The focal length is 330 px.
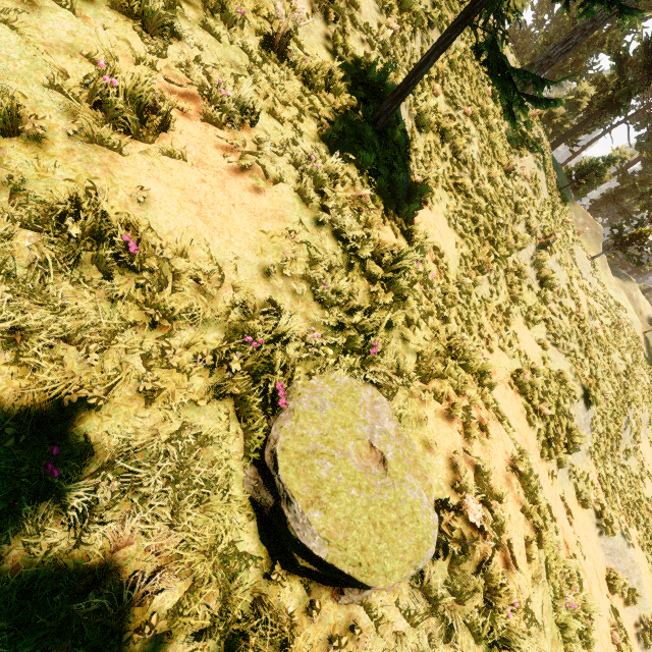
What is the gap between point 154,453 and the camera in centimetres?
210

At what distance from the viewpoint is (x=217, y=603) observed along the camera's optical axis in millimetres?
2088

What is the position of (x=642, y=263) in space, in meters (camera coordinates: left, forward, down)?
(-24.03, 24.77, -4.76)

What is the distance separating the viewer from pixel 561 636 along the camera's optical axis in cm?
359

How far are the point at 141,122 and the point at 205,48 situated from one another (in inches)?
65.9

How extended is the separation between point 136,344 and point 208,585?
160 centimetres

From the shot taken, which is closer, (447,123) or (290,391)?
(290,391)

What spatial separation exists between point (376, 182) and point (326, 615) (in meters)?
4.87

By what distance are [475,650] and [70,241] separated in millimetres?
4253

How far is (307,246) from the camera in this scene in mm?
3492

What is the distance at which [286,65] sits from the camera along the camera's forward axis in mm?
4680

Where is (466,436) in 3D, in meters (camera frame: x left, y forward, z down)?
(-1.55, 3.60, 1.22)

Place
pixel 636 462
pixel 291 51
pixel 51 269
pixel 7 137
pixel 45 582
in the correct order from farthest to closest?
pixel 636 462 → pixel 291 51 → pixel 7 137 → pixel 51 269 → pixel 45 582

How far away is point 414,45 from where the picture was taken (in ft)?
26.7

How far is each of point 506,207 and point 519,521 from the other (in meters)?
10.5

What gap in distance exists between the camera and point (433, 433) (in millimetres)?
3447

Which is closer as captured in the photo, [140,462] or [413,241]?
[140,462]

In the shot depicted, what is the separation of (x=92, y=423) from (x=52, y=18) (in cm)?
325

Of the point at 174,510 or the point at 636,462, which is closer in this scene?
the point at 174,510

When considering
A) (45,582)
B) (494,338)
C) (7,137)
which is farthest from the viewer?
(494,338)

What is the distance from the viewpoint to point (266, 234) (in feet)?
10.6

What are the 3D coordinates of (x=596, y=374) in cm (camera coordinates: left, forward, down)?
(-918, 1106, 164)

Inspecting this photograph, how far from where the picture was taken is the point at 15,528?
1.66 meters
